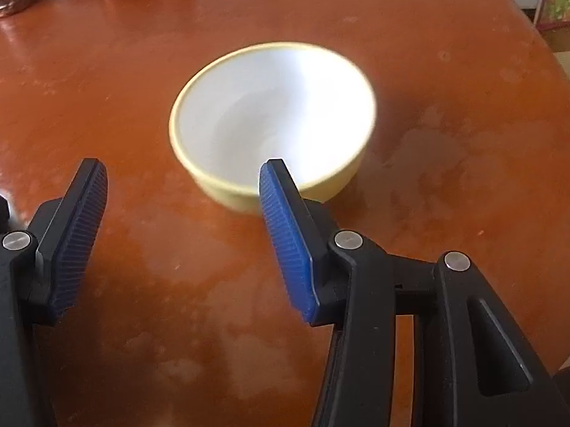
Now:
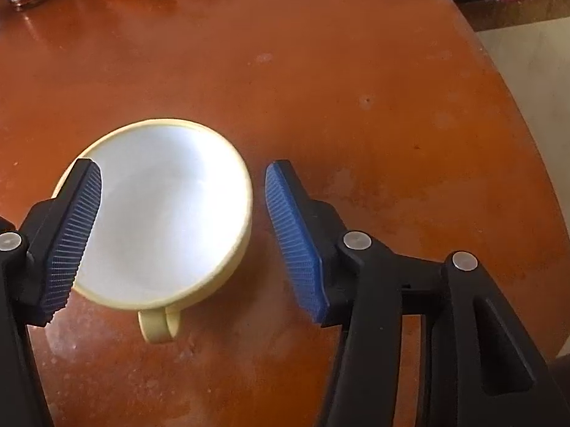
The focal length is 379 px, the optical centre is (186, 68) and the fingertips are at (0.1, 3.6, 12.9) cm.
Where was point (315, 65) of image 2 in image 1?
[395, 26]
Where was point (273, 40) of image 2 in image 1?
[356, 6]
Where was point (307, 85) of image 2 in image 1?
[390, 41]
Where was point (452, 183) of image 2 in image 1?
[521, 123]
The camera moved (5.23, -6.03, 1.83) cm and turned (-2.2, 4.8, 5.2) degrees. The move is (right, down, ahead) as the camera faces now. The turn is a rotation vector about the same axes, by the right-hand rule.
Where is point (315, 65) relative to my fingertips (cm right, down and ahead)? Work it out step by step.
In image 1: (395, 26)
Lens distortion: too large to triangulate
Depth ≈ 28.9 cm
Right of the camera ≈ 10.2 cm
Down from the camera ≈ -0.3 cm
Offset = (right, down, depth) − fingertips = (10.2, -0.3, 28.9) − (0.1, 3.6, 12.9) = (10.1, -3.9, 16.0) cm
Between the fingers? no
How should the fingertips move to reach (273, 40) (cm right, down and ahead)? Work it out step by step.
In image 1: (356, 6)
Lens distortion: too large to triangulate
Depth ≈ 32.2 cm
Right of the camera ≈ 7.6 cm
Down from the camera ≈ -2.5 cm
Offset = (right, down, depth) − fingertips = (7.6, -2.5, 32.2) − (0.1, 3.6, 12.9) = (7.5, -6.1, 19.3) cm
Between the fingers? no
